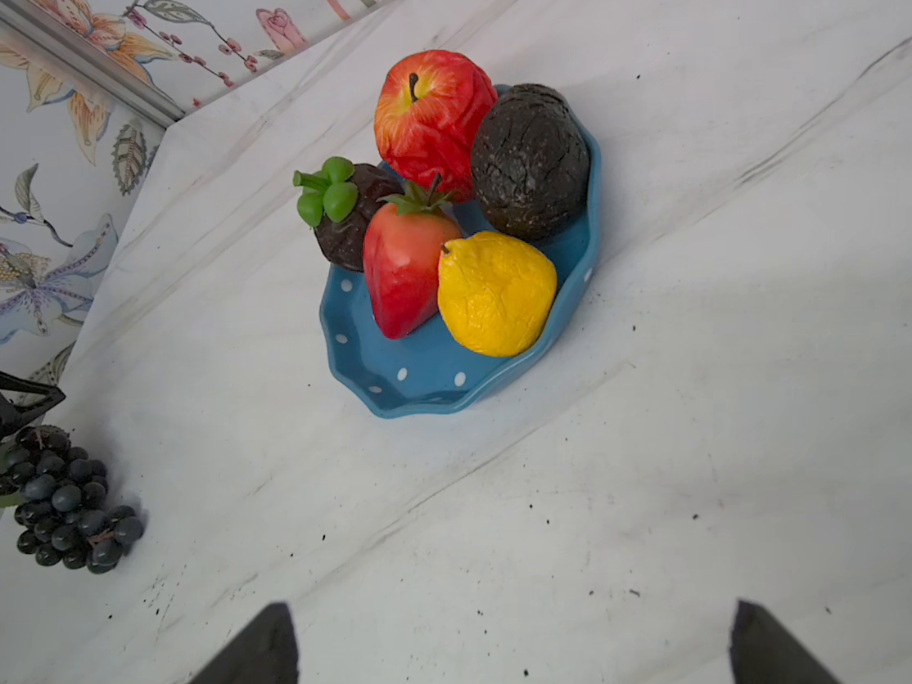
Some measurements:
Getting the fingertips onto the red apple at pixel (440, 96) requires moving 40mm left, 63mm up and 245mm forward.
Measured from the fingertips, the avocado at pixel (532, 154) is 197mm away.
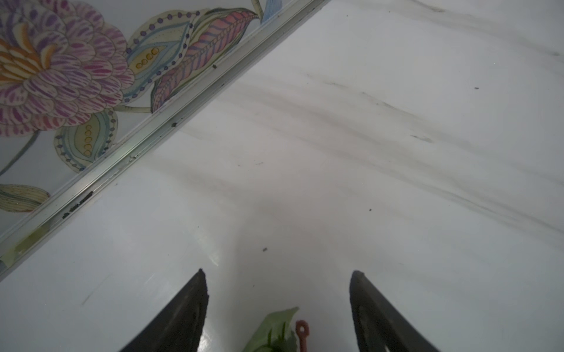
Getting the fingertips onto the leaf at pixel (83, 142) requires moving 161mm left, 35mm up and 93mm forward.
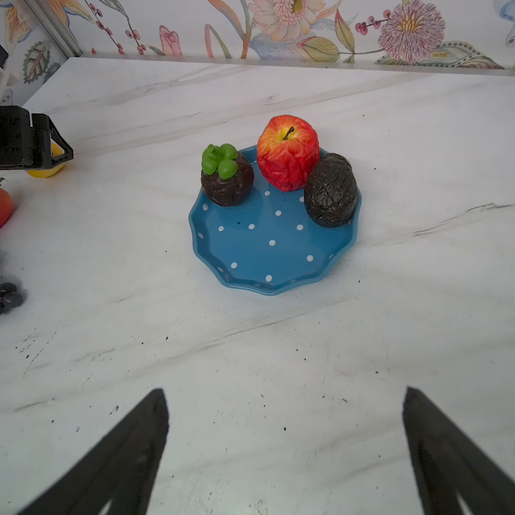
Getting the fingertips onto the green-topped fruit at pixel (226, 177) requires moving 65mm left, 10mm up and 248mm forward.
